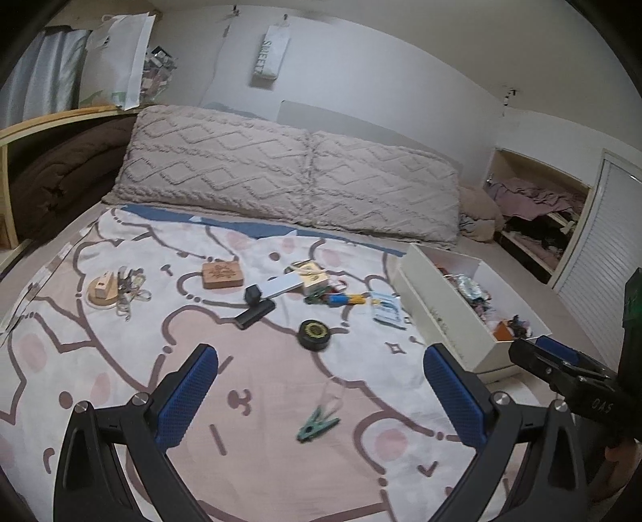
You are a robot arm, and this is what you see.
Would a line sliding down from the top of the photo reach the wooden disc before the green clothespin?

yes

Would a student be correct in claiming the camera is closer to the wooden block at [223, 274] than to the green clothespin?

no

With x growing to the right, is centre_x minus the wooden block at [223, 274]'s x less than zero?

no

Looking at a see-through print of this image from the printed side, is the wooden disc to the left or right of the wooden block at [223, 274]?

left

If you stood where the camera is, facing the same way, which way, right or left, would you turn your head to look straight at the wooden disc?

left

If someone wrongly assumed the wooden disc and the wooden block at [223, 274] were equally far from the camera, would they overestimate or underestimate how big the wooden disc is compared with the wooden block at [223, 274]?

overestimate

